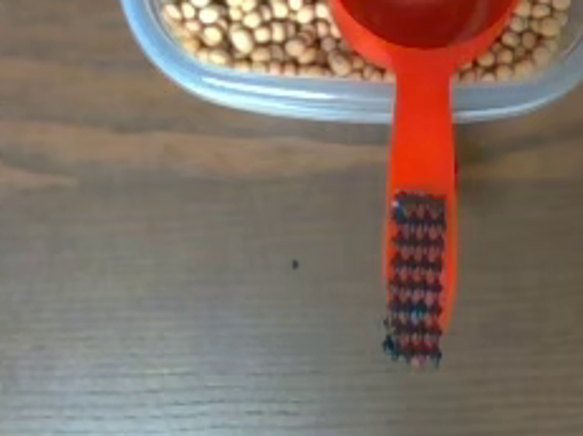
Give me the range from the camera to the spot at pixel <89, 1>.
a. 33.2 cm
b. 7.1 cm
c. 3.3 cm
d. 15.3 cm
a.

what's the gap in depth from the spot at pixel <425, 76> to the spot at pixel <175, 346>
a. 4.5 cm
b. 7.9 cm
b.

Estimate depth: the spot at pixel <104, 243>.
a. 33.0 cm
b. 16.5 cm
a.

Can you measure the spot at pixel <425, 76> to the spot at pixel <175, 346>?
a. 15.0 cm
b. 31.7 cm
a.

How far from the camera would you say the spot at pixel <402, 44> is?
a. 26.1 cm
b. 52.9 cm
a.

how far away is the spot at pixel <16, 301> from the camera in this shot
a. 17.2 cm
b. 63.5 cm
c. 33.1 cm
c.

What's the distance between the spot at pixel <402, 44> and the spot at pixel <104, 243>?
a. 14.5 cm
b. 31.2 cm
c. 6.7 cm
a.

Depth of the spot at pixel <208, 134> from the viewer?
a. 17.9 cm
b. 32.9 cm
b.

